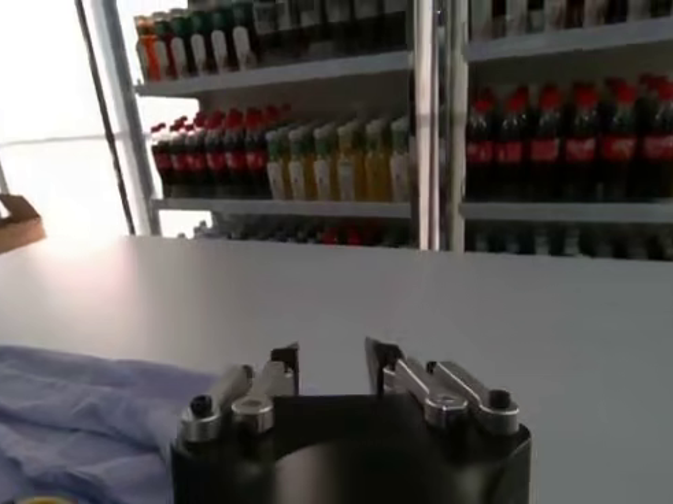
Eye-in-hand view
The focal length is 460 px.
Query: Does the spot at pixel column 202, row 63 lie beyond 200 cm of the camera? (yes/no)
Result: No
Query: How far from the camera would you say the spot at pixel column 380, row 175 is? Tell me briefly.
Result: Roughly 119 cm from the viewpoint.
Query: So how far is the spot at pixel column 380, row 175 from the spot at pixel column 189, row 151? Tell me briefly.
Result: Roughly 61 cm in a straight line.
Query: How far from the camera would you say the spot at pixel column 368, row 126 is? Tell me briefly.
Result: About 117 cm.
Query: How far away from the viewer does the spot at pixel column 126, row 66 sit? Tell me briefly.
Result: 213 cm.
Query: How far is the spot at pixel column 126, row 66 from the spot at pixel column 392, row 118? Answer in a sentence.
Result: That's roughly 155 cm.
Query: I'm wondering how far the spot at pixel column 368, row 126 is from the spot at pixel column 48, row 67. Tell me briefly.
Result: approx 207 cm
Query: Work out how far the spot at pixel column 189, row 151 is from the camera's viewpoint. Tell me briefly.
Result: About 139 cm.
